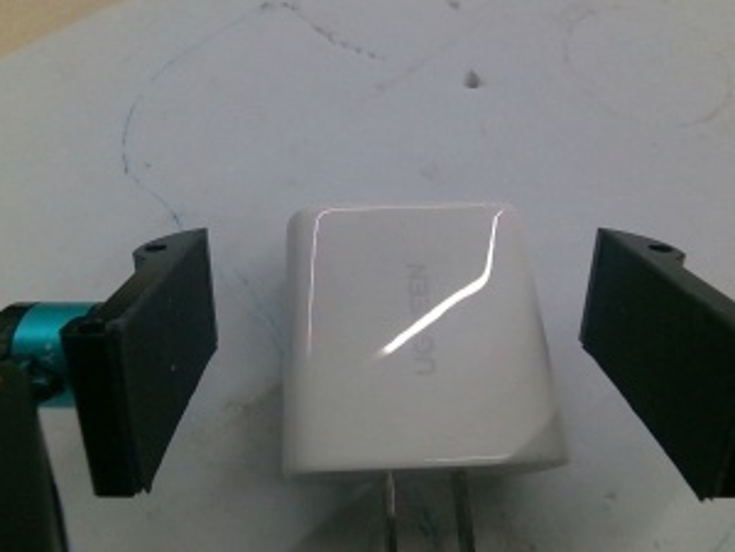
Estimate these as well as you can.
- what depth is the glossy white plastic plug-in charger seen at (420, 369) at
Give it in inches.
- 3.4 in.
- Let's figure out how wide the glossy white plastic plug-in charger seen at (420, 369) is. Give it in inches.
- 1.7 in.
